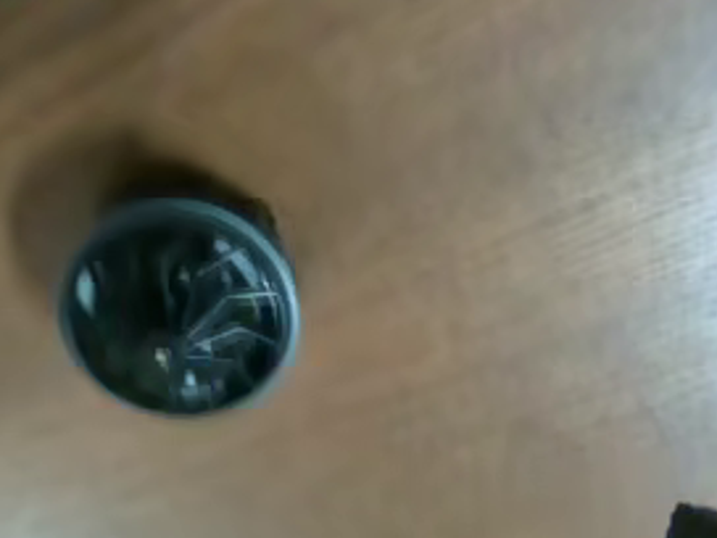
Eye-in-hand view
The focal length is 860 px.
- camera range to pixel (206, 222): 0.17 meters.
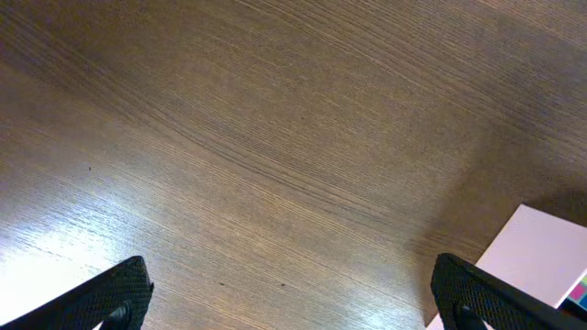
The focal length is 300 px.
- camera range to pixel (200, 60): 0.33 meters.
